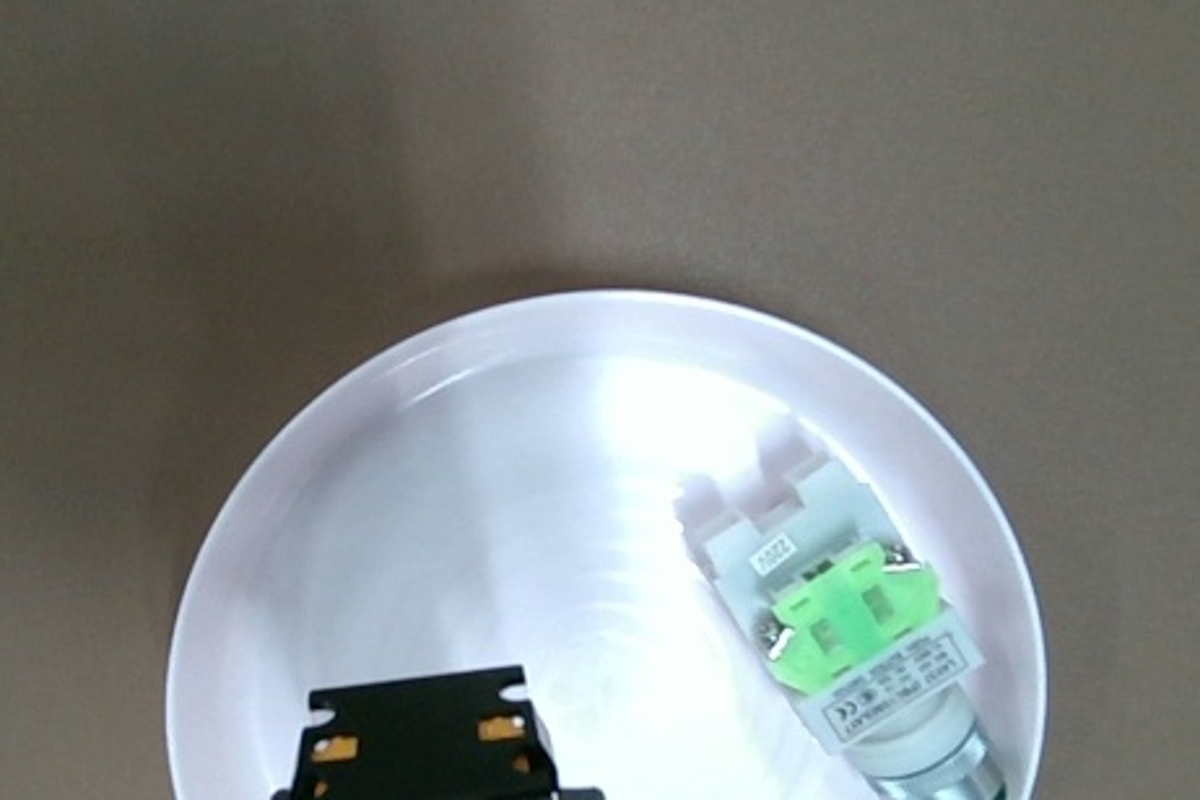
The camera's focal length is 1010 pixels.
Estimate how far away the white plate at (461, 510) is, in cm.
20.9
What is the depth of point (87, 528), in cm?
21.8
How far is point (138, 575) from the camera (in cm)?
22.0
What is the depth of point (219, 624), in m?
0.211
